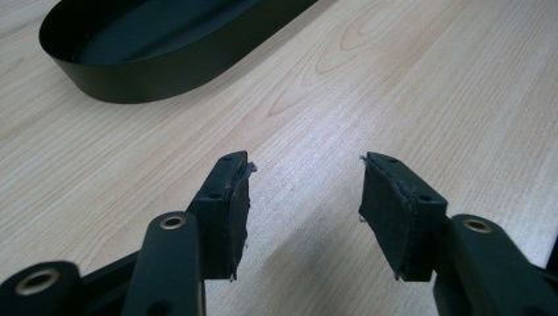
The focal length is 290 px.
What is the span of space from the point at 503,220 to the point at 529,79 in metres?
0.10

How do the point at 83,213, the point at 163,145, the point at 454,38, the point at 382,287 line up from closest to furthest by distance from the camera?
the point at 382,287
the point at 83,213
the point at 163,145
the point at 454,38

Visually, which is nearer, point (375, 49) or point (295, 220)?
point (295, 220)

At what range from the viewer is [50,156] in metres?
0.17

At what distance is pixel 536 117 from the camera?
14.9 cm

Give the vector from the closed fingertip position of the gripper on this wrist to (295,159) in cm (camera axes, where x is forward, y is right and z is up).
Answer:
(3.9, -0.1, 0.1)

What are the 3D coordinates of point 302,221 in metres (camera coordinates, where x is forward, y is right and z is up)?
(0.131, 0.010, -0.029)

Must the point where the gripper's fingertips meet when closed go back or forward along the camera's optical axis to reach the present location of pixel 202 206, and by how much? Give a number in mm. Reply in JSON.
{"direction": "back", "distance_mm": 39}

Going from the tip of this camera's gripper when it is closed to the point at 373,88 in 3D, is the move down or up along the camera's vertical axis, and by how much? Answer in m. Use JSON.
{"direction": "up", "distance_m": 0.044}

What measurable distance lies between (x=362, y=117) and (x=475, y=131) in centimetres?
5.8

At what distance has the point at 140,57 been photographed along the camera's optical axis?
21.8 centimetres

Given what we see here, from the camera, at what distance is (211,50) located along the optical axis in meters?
0.18

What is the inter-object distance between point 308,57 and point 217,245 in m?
0.16

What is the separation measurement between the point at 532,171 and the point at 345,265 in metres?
0.10

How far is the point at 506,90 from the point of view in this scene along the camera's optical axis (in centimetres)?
16.2

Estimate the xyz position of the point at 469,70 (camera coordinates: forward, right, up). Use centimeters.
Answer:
(17.4, 11.6, 5.4)

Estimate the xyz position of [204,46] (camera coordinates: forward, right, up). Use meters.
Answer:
(0.178, -0.047, 0.070)

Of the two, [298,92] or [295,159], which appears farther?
[298,92]

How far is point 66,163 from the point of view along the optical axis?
0.547ft

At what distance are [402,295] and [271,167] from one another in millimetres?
81

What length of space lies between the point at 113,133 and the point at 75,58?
0.10 m

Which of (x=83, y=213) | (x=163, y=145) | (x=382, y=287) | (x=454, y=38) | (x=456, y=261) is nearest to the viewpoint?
(x=456, y=261)

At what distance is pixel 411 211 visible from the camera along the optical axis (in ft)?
0.23

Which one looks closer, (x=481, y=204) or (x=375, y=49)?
(x=481, y=204)

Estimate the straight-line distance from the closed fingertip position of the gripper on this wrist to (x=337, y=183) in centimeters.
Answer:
3.5

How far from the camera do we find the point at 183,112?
0.593 ft

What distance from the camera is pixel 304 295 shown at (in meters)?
0.11
